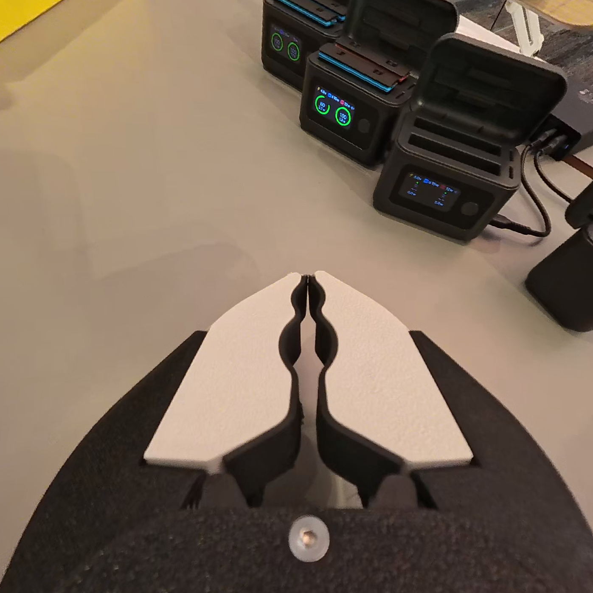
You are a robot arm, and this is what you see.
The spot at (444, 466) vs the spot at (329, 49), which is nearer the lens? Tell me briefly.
The spot at (444, 466) sits closer.
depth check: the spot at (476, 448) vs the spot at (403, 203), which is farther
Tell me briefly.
The spot at (403, 203), I'd say.
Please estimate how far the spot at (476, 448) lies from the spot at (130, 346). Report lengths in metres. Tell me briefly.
Close to 0.150 m.
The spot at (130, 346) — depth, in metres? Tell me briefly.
About 0.164 m.
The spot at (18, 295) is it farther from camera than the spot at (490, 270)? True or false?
False
